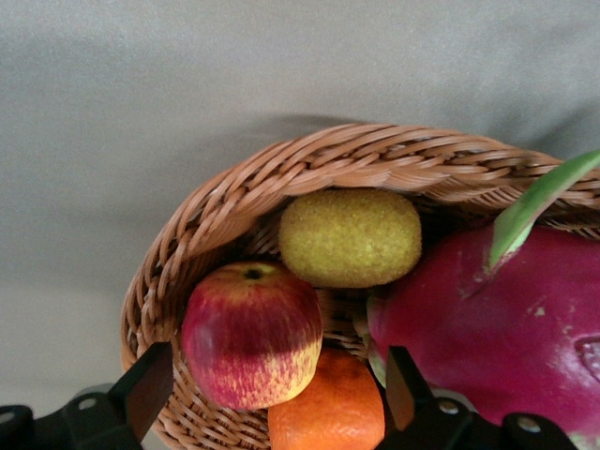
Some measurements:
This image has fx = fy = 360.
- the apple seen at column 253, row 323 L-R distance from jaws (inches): 0.4 to the left
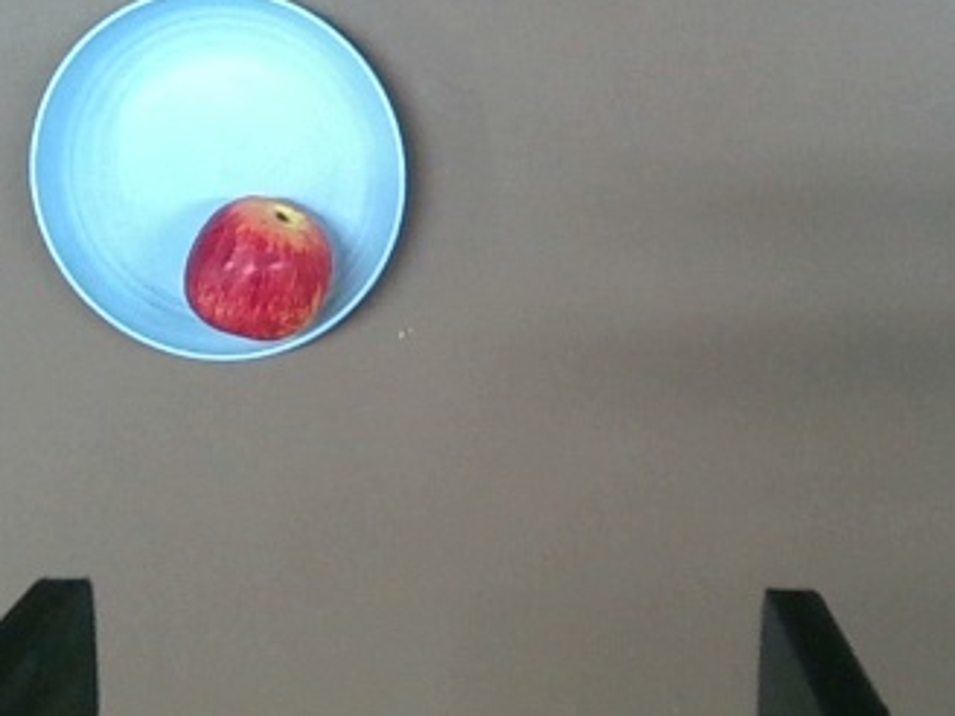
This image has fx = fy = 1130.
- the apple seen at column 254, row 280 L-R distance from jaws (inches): 4.4 to the left
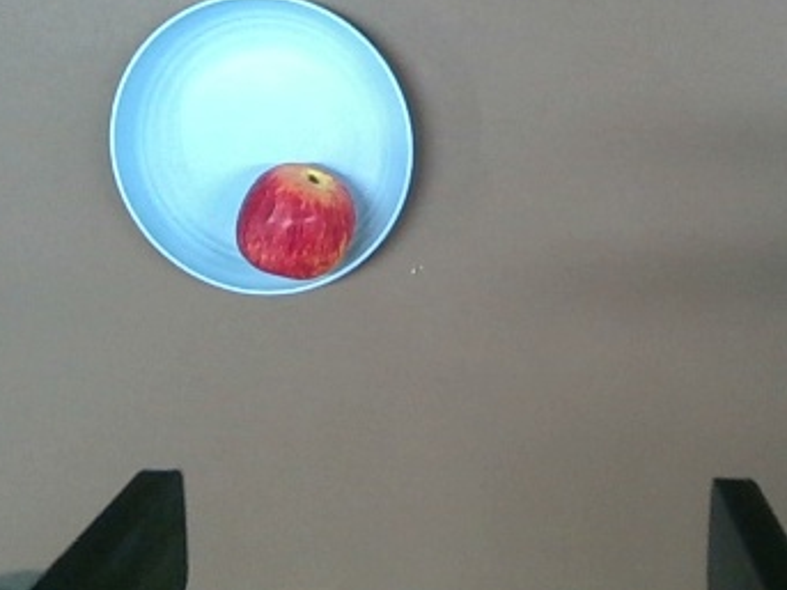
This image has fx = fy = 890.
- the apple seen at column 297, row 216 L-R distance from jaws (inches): 4.7 to the left
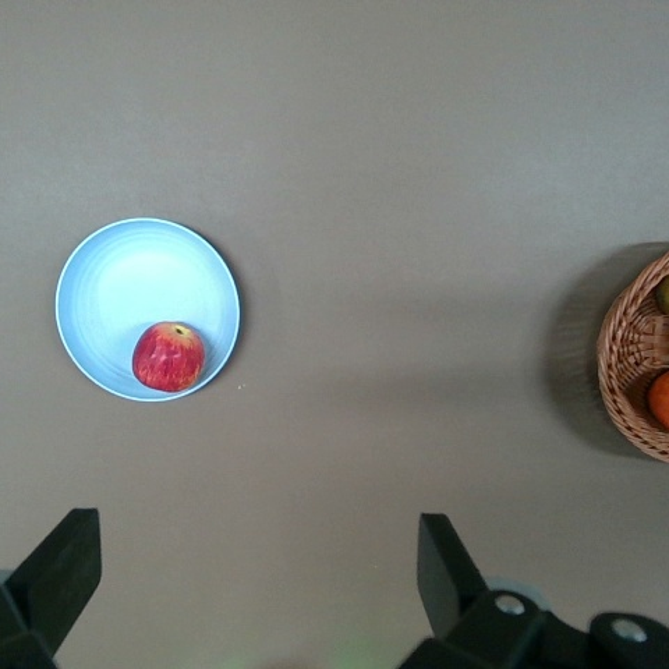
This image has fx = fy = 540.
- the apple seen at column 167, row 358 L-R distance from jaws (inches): 4.7 to the left
